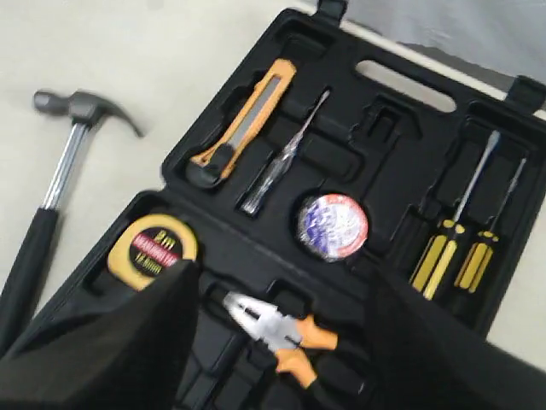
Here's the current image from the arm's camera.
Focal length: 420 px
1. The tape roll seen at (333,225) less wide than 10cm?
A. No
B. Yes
B
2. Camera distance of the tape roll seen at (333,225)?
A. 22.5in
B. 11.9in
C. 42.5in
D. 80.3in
B
